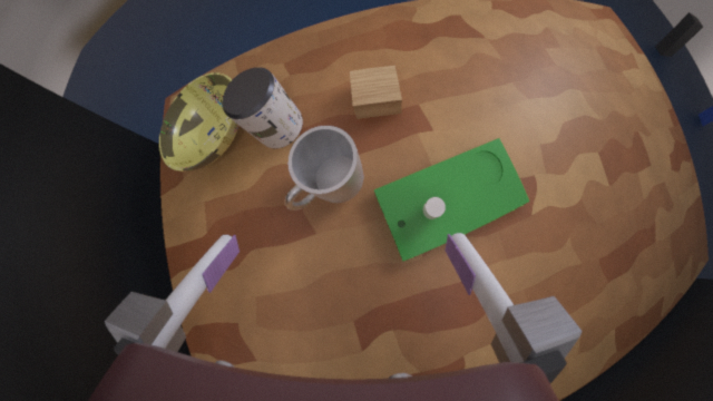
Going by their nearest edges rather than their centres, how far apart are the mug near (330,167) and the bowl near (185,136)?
116 millimeters
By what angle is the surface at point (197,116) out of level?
40°
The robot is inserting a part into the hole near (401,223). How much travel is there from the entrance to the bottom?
8 millimeters
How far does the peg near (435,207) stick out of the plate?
27 millimeters
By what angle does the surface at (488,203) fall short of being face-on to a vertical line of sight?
0°
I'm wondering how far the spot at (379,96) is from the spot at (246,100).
166 millimeters
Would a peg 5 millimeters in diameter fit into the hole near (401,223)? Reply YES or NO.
YES
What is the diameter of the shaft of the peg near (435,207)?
22 millimeters
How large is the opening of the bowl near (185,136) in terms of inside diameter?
162 millimeters
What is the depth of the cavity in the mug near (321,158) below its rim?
81 millimeters
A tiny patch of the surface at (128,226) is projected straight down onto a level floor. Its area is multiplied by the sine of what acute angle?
0°
